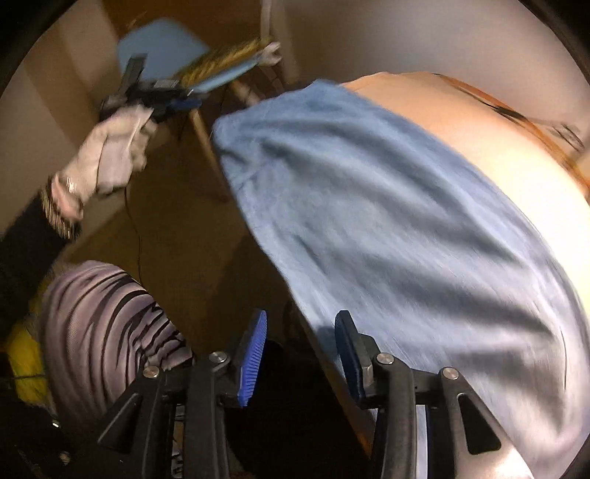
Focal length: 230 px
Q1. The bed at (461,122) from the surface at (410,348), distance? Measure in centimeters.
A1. approximately 32.0 cm

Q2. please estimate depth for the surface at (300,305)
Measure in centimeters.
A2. approximately 14.5 cm

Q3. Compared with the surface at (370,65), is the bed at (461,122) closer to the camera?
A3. yes

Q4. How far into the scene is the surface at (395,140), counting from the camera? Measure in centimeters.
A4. approximately 22.0 cm

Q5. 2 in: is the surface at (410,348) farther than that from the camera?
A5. yes

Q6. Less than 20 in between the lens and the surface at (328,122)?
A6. yes

